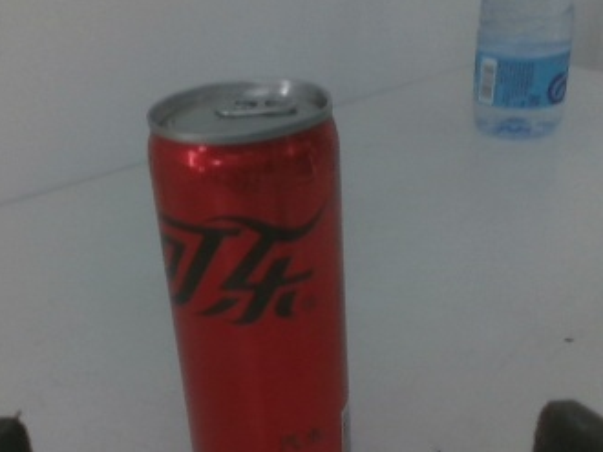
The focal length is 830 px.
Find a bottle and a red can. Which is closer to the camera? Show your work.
Bottle: at (527, 10), depth ≈ 56.2 cm
Red can: at (245, 183), depth ≈ 21.6 cm
Comparison: 21.6 < 56.2
Closer to the camera: red can
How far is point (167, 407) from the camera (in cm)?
36.2
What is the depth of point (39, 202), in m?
0.564
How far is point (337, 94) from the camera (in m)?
0.694
